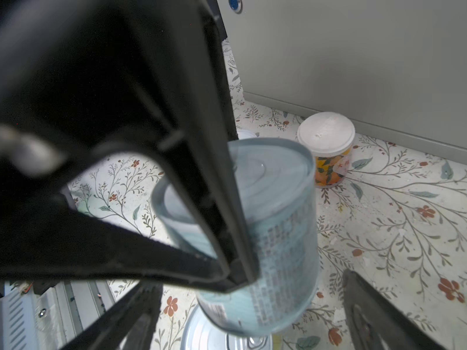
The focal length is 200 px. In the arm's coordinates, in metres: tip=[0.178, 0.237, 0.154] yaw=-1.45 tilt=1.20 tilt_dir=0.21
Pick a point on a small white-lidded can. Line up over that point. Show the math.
Small white-lidded can: at (327, 130)
Where the gripper would land: (284, 319)
Offset right in the picture ≈ 0.078 m
Offset up in the picture ≈ 0.164 m
Picture right, in the arm's axes = (cos(yaw), sin(yaw)) = (cos(-1.45), sin(-1.45)) = (0.121, -0.993)
Picture up, in the arm's axes = (-sin(yaw), cos(yaw)) = (0.993, 0.121)
Move = offset right × picture right + offset up × picture up = 0.078 × (0.121, -0.993) + 0.164 × (0.993, 0.121) = (0.172, -0.058) m
Goal = tip + move = (0.178, 0.237) + (0.172, -0.058) = (0.350, 0.179) m
Length of the move = √(0.172² + (-0.058)²) = 0.182 m
Lined up before the move (within 0.02 m)? 0.182 ≥ 0.02, so no
